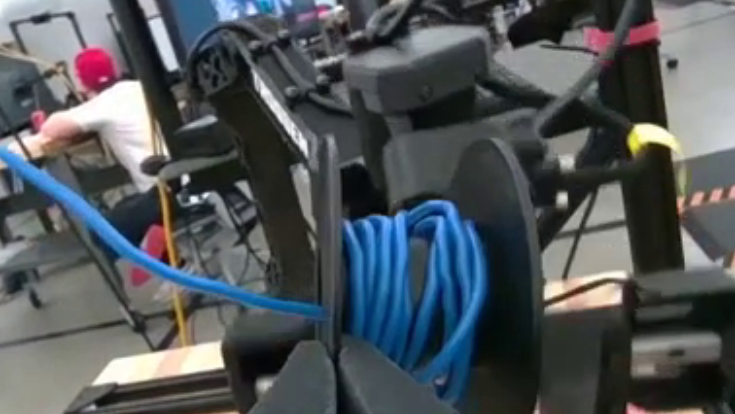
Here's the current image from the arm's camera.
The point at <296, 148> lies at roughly 457 mm from the camera.
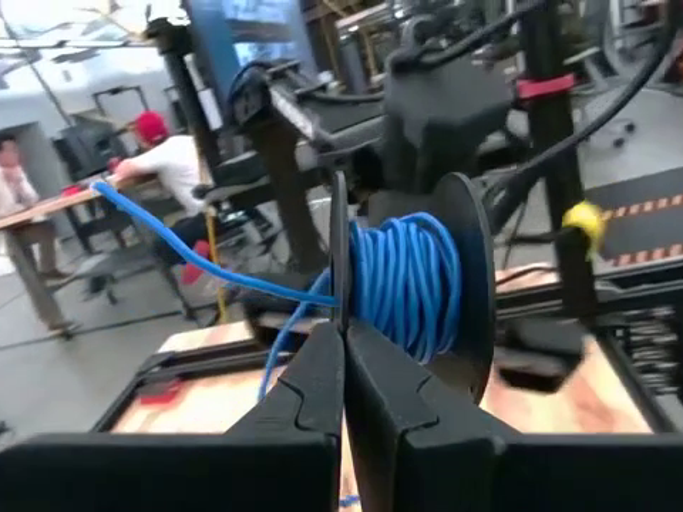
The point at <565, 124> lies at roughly 550 mm from the camera.
